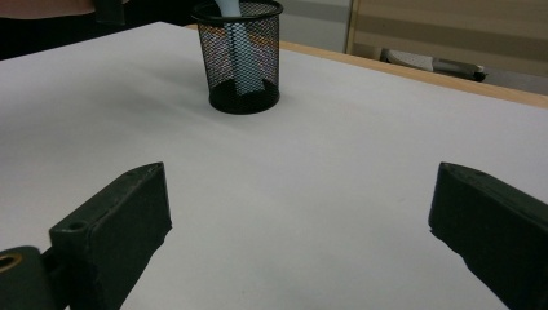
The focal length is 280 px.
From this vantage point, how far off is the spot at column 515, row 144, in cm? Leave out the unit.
25.7
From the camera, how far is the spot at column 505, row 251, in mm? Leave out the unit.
68
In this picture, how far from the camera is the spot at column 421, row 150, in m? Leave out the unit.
0.253
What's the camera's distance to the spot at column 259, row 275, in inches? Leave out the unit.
6.4
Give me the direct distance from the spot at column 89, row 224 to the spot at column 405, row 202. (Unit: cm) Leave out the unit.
20.1
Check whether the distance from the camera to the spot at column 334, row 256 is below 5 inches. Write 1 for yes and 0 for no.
0
